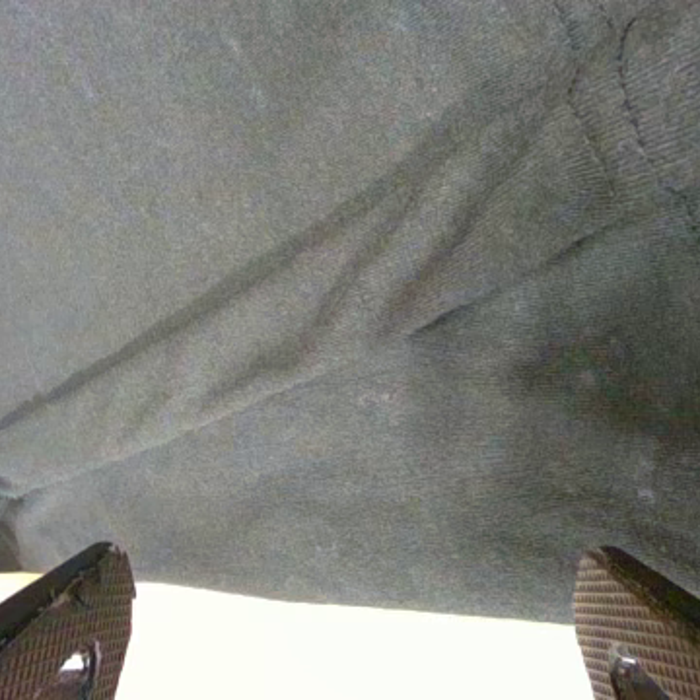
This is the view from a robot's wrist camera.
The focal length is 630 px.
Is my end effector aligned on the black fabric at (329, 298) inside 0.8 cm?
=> nope
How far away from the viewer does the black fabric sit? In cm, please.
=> I'd say 15.3 cm.
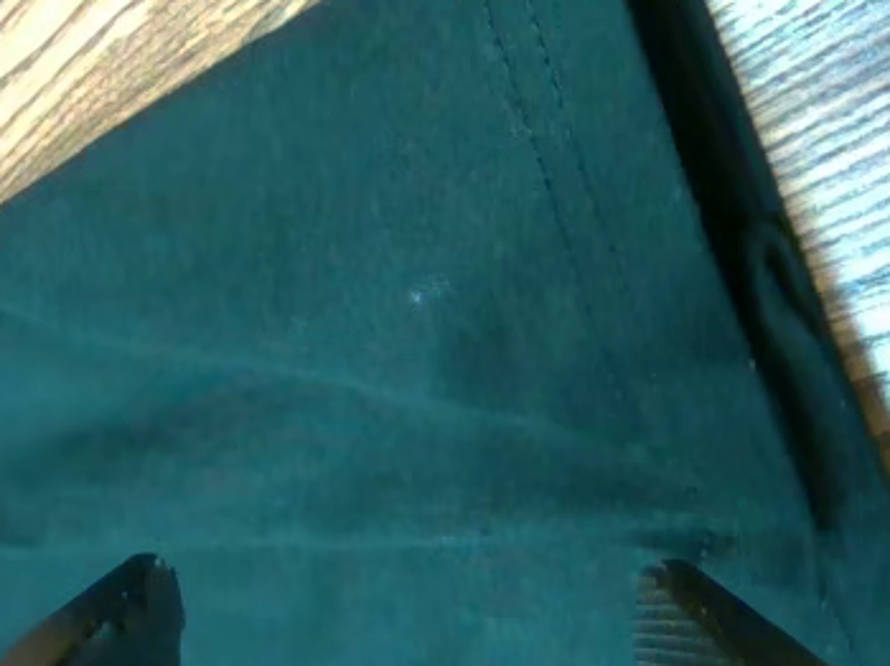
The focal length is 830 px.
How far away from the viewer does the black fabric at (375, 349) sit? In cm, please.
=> I'd say 16.5 cm.
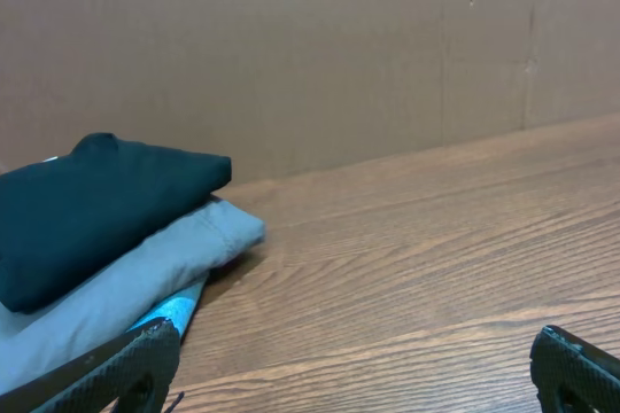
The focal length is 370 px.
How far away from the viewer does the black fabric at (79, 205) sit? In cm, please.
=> I'd say 33.5 cm.
